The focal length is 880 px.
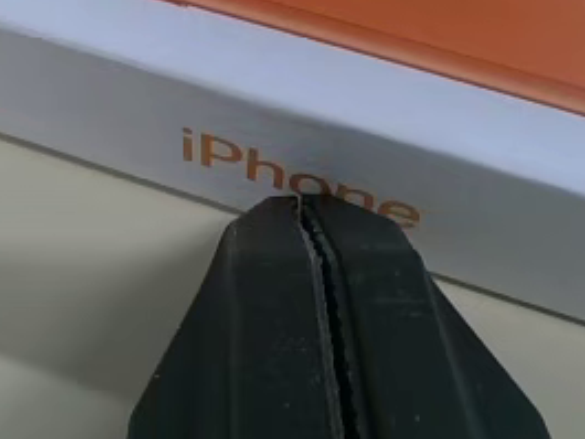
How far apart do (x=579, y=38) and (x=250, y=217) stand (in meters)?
0.039

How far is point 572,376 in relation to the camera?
0.103m

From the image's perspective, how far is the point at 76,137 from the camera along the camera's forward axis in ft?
0.340

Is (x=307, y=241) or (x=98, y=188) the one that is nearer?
(x=307, y=241)

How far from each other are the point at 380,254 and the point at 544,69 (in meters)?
0.028

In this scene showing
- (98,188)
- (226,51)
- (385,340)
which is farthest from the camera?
(98,188)

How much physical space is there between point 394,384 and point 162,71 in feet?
0.134

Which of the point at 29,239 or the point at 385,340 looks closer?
the point at 385,340

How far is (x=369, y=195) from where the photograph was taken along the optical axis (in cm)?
9.4

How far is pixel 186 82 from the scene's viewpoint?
0.087 meters

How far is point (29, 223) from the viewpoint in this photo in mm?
108

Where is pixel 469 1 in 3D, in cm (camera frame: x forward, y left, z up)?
(9.4, -1.9, 2.4)

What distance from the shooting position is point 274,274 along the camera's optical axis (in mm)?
77

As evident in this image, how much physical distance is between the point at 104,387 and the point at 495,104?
0.051m

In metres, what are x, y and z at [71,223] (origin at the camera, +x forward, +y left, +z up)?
(0.108, 0.028, 0.000)

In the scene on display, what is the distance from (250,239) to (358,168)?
0.049ft

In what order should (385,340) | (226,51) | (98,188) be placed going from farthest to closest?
(98,188)
(226,51)
(385,340)

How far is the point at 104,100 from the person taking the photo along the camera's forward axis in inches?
3.70

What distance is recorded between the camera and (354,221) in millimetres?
88

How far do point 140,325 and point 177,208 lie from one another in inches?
0.64

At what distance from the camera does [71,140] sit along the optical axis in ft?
0.343

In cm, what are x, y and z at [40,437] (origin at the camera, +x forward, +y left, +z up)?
(9.3, 2.7, -2.3)

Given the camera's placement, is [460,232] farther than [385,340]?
Yes
